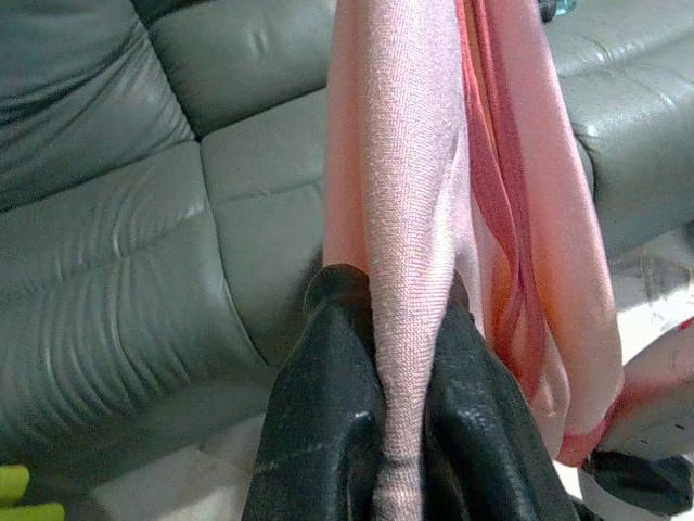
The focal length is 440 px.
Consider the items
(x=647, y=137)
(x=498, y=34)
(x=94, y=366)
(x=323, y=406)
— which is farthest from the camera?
(x=647, y=137)

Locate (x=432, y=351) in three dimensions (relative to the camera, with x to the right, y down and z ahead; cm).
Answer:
(1.2, 1.3, 6.3)

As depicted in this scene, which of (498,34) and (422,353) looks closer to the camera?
(422,353)

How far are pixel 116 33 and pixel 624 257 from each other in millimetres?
1103

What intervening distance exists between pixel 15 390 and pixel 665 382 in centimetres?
65.5

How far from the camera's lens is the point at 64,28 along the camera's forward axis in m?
0.768

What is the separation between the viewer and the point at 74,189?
2.649 feet

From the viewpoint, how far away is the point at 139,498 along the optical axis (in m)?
0.832

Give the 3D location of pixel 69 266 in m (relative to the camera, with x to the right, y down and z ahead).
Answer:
(-0.414, 0.012, 0.642)

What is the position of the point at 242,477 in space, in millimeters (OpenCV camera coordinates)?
(-205, 415, 827)

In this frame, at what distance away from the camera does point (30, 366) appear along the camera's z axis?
0.516 m

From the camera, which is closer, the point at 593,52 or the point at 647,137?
the point at 647,137

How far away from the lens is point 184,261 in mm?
592

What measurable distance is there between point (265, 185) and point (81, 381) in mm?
372

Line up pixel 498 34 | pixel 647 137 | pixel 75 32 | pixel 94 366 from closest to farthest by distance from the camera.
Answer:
pixel 498 34 < pixel 94 366 < pixel 647 137 < pixel 75 32

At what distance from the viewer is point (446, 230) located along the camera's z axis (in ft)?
0.232

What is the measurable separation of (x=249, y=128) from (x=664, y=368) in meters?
0.752

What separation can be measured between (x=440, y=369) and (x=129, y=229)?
716mm

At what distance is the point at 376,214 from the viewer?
0.218ft

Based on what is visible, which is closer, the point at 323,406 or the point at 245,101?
the point at 323,406

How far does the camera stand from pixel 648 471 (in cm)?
37.5

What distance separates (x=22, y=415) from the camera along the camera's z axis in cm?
50.7

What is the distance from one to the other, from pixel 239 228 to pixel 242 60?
0.421m
